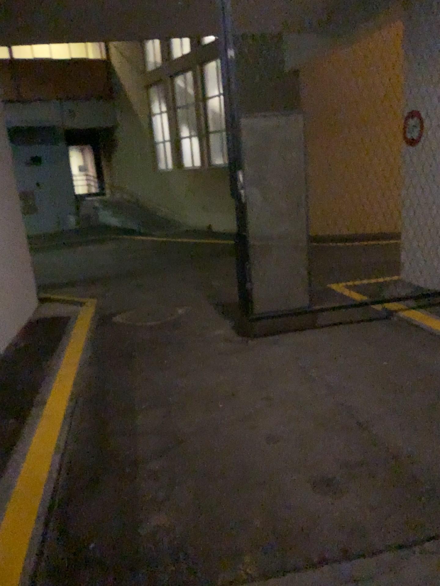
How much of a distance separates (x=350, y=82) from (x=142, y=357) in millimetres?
3086

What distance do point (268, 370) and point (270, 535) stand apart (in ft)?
5.97

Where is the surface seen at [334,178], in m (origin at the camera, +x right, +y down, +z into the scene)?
(1.08, -1.01, 4.57)

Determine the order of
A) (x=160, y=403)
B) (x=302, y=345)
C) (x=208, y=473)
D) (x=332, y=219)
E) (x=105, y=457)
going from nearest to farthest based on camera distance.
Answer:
(x=208, y=473)
(x=105, y=457)
(x=160, y=403)
(x=302, y=345)
(x=332, y=219)

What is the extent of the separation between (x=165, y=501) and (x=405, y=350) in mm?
2417

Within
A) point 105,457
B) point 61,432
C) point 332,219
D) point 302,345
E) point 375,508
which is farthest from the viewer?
point 332,219

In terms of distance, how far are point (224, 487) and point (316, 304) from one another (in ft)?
8.72

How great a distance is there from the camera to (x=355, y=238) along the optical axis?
4695 mm

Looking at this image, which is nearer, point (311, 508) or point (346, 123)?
point (311, 508)

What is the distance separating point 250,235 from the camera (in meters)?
4.46

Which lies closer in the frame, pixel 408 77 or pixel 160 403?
pixel 160 403

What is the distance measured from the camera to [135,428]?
3113 millimetres

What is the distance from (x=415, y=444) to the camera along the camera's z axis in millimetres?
2646

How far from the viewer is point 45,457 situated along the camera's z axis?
2.73 meters

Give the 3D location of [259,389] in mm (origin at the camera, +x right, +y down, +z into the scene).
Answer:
(289, 742, 3533)

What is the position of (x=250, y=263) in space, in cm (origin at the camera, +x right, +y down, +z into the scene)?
(28, -22, 452)

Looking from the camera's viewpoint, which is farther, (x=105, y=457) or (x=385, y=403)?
(x=385, y=403)

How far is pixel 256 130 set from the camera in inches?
168

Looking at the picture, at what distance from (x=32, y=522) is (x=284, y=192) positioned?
3.27 meters

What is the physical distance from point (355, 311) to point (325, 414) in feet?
6.83

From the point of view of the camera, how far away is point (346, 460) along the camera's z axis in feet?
8.45

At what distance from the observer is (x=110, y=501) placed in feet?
7.91

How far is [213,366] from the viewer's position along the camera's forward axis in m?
4.03
